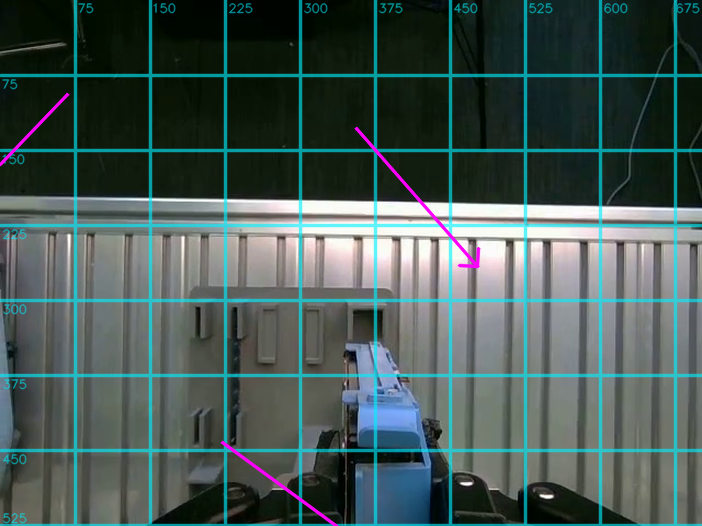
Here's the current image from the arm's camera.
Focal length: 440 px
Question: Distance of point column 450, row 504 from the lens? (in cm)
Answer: 10.0 cm

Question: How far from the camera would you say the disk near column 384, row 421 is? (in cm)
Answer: 12.5 cm

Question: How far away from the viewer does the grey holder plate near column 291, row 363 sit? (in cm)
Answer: 43.8 cm

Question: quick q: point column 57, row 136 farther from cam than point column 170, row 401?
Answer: Yes

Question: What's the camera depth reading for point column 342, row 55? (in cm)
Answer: 127.3 cm

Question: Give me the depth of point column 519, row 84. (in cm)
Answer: 129.6 cm

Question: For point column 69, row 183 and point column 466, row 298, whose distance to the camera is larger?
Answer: Point column 69, row 183

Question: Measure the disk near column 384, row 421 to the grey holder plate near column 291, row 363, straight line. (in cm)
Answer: 32.5 cm

